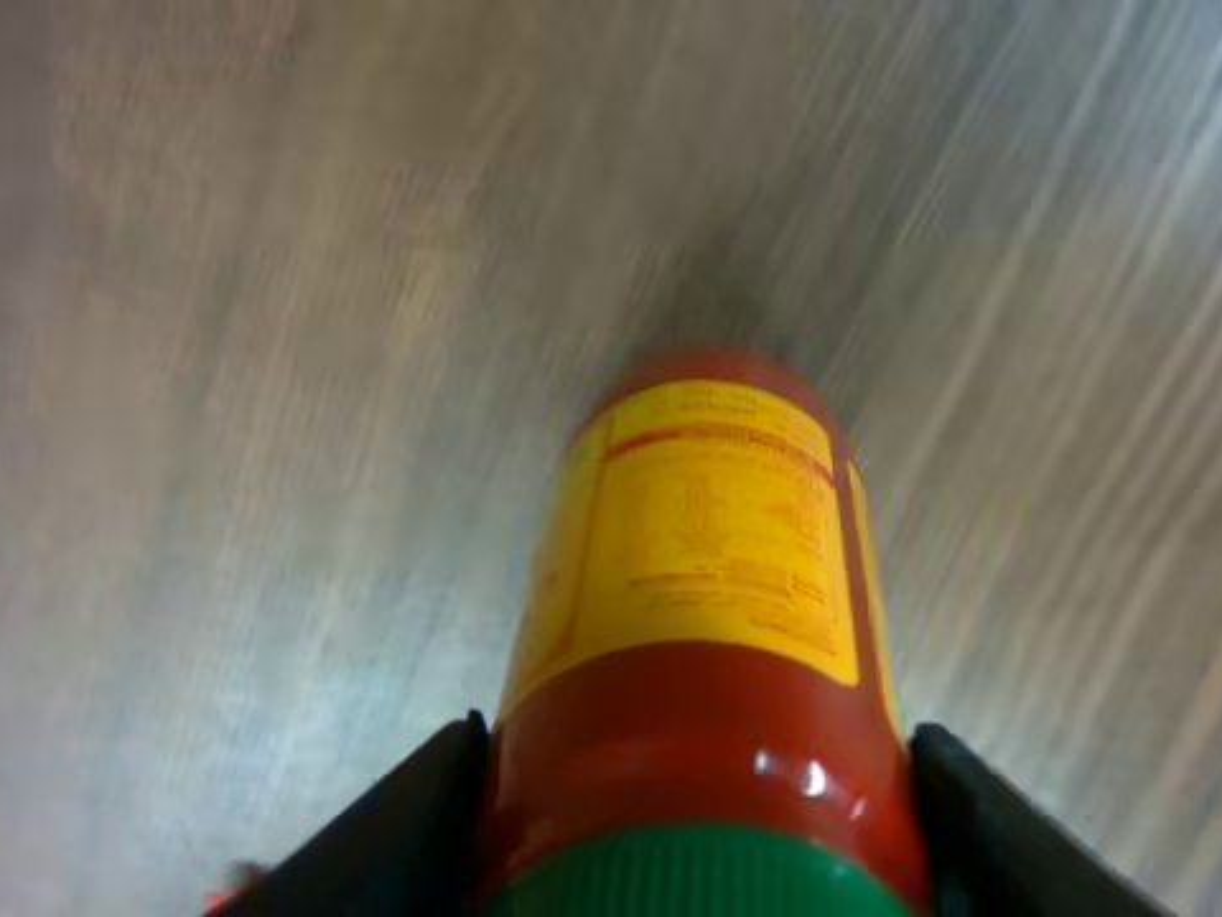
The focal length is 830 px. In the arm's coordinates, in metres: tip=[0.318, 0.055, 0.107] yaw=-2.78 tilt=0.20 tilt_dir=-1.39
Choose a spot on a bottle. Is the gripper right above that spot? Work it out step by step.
Bottle: at (706, 587)
Going straight down, the gripper lands at: (682, 484)
Offset right in the picture ~ 0.001 m
Offset up in the picture ~ 0.023 m (measured in the arm's xy plane; from this camera angle, the point appears below the landing spot)
Picture right, in the arm's axes = (cos(yaw), sin(yaw)) = (cos(-2.78), sin(-2.78)) = (-0.935, -0.354)
Picture up, in the arm's axes = (-sin(yaw), cos(yaw)) = (0.354, -0.935)
Move = offset right * picture right + offset up * picture up = 0.001 * (-0.935, -0.354) + 0.023 * (0.354, -0.935) = (0.007, -0.022) m
New position = tip + move = (0.318, 0.055) + (0.007, -0.022) = (0.325, 0.033) m
Distance to move = sqrt(0.007**2 + (-0.022)**2) = 0.023 m
Lined up (within 0.02 m)? 0.023 >= 0.02, so no
